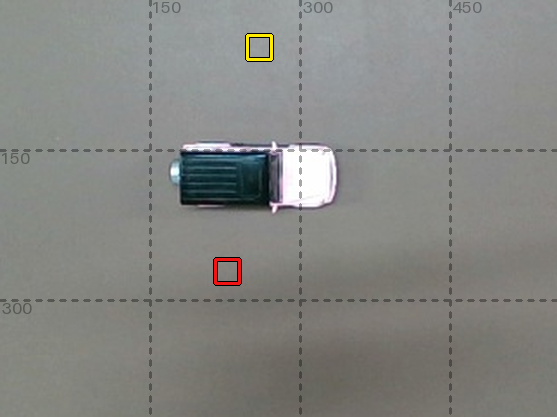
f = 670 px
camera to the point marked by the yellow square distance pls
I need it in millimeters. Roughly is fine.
561mm
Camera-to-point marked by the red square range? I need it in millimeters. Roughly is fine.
589mm
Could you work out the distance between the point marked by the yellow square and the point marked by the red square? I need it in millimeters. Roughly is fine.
193mm
